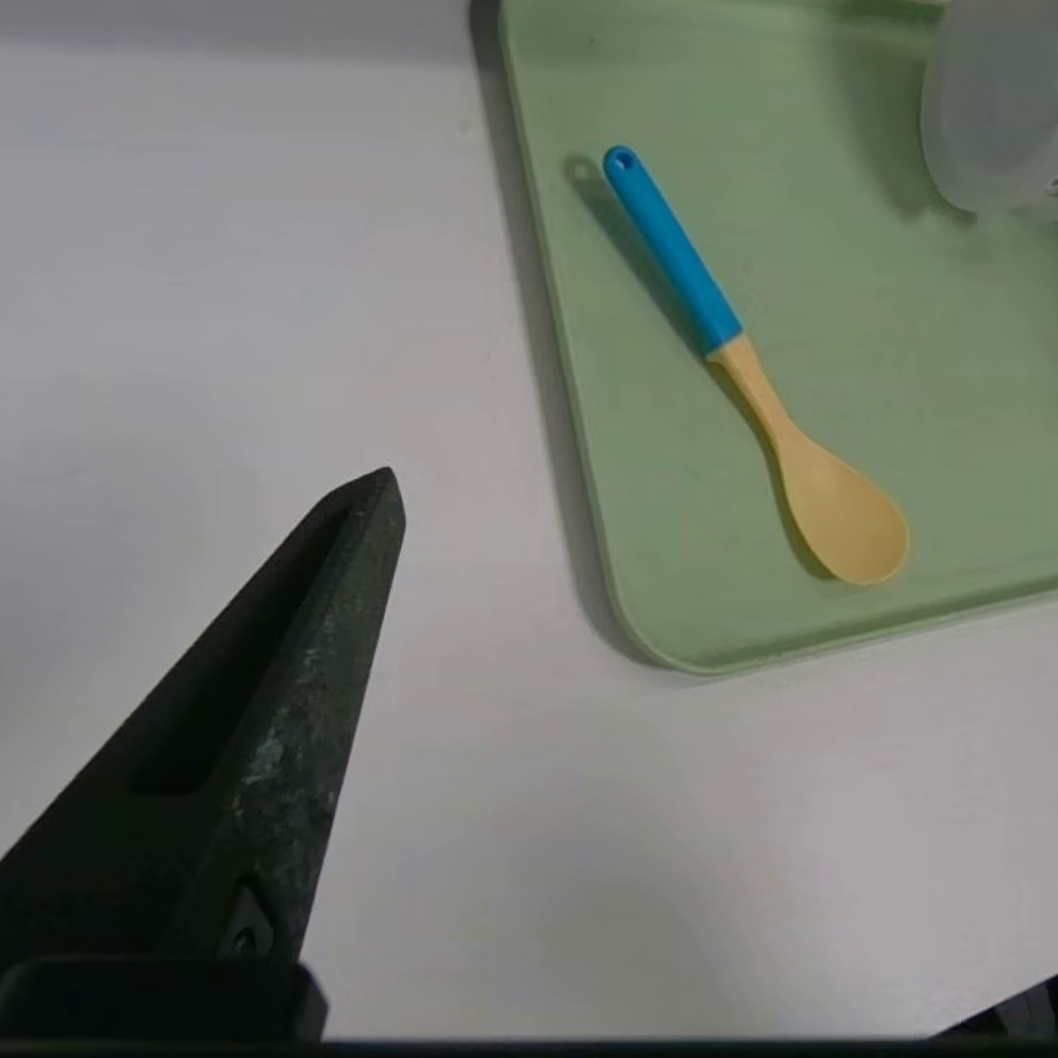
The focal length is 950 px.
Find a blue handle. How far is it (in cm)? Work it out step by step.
Pixel: (629, 178)
Edges: (615, 146), (725, 342)
Apparent span = √((725 − 615)² + (342 − 146)²) = 225 px
True span ≈ 7.8 cm
Depth = focal length × true span / apparent span = 950 × 7.8 / 225 = 32.9 cm
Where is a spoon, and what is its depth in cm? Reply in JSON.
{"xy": [851, 526], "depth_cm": 35.6}
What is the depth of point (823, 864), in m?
0.333
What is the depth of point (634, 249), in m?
0.346
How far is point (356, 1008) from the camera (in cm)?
26.4
